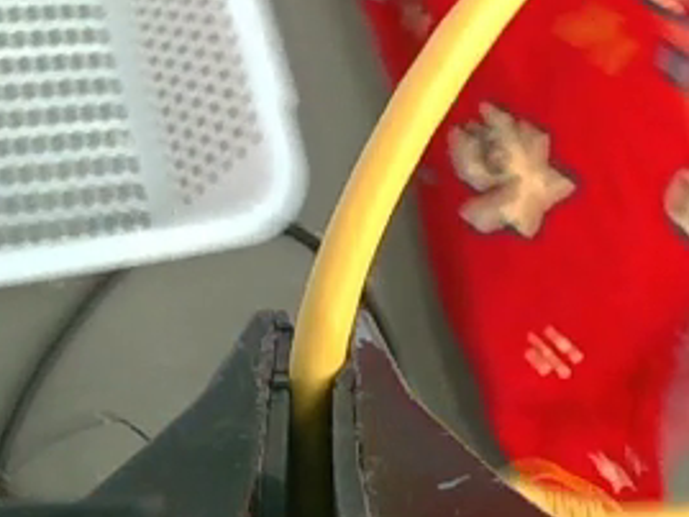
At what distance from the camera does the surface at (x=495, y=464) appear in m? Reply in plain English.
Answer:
Maybe 0.551 m.
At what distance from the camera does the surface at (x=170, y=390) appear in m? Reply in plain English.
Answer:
Approximately 0.497 m.
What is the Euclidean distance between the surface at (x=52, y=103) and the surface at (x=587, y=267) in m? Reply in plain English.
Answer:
It comes to 0.289 m.
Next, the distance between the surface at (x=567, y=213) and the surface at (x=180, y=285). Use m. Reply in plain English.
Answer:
Close to 0.200 m.
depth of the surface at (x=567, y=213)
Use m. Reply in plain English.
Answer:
Somewhere near 0.506 m.
